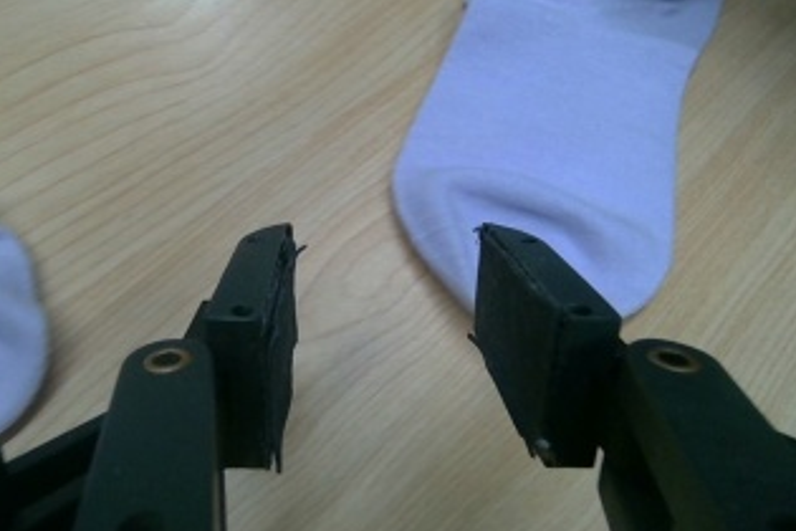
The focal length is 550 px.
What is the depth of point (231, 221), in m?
0.157
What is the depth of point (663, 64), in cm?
19.6
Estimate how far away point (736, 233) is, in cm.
16.3
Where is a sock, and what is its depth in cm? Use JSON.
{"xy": [542, 147], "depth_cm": 17.3}
